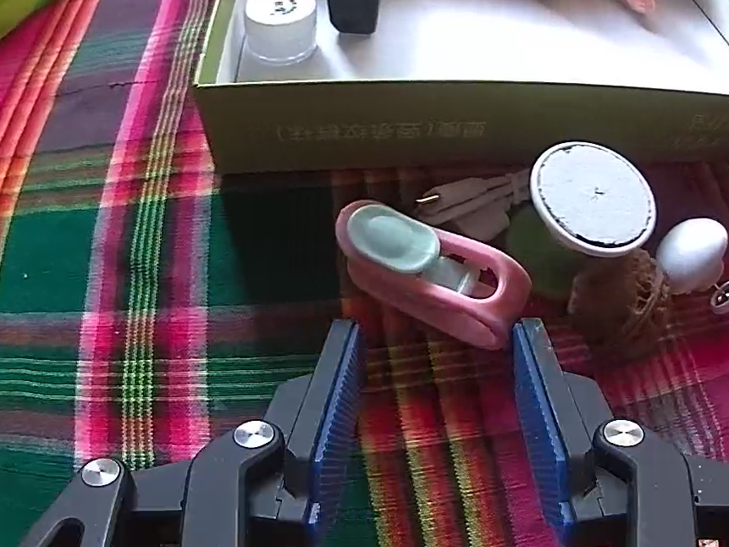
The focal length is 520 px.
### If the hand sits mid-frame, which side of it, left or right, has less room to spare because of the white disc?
right

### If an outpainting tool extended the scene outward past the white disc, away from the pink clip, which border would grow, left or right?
right

